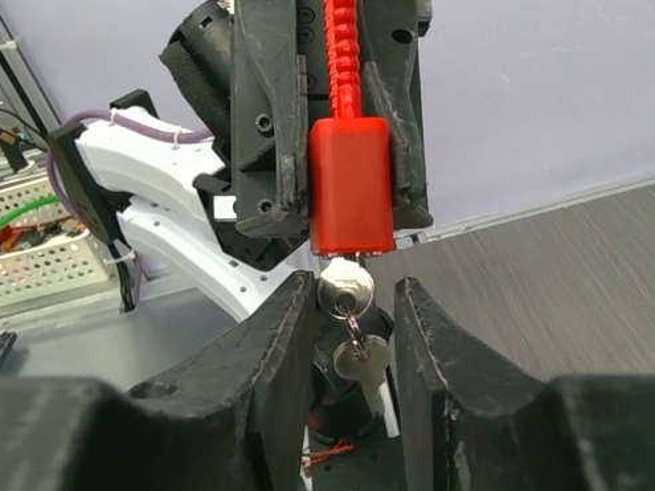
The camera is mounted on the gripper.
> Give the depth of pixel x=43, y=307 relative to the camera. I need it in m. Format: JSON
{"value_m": 0.800}
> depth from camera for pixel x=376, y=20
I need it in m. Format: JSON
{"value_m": 0.188}
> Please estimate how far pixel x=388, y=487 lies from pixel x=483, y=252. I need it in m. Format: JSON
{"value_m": 0.310}
